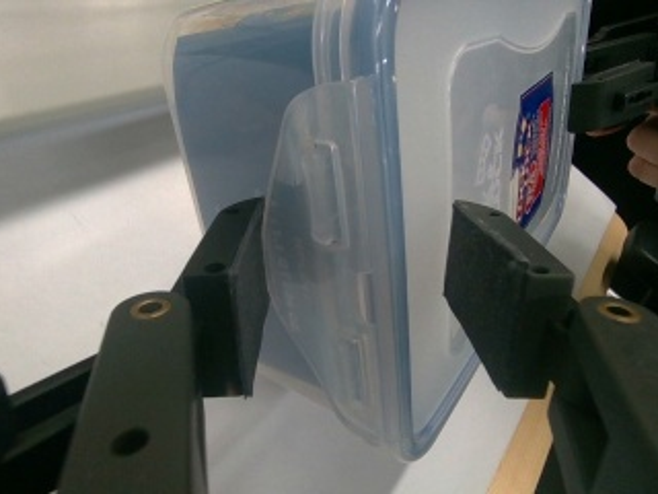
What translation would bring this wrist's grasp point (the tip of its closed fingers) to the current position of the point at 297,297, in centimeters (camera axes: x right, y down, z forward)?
(-1.9, 1.3, 2.2)

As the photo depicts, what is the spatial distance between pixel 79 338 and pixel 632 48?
30.6cm

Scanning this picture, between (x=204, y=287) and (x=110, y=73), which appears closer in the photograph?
(x=204, y=287)

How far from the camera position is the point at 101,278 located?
185 mm

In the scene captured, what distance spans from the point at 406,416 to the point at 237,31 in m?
0.117

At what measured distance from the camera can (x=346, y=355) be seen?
13.1cm

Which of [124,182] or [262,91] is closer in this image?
[262,91]

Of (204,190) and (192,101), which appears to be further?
(204,190)

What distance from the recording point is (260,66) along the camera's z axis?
4.29 inches

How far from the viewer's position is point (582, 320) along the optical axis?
2.76 inches

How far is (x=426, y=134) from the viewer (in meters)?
0.121

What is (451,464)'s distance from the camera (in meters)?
0.207

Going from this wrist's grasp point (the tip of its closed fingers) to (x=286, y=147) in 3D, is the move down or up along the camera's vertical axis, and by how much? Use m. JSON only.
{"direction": "up", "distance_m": 0.026}

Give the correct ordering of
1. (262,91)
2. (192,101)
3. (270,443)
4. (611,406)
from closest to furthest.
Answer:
1. (611,406)
2. (262,91)
3. (192,101)
4. (270,443)

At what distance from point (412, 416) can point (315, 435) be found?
0.061 metres

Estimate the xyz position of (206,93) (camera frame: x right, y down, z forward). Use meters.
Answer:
(-0.035, -0.044, 0.128)

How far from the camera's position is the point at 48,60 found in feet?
0.733

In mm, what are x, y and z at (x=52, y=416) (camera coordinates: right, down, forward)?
(-43, 26, 68)

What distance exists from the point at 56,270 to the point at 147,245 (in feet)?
0.123

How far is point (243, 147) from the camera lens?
0.128 meters

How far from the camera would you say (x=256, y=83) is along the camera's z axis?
0.112 m

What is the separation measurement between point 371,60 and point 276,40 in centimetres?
2.6

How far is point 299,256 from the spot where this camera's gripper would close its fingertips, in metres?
0.022

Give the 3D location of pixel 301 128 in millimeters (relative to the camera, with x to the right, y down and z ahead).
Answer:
(-6, -27, 104)

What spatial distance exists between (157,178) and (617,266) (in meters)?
0.410

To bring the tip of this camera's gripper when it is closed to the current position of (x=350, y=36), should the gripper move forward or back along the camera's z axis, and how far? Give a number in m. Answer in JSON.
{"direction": "back", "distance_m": 0.020}

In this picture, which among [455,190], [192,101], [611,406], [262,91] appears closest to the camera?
[611,406]
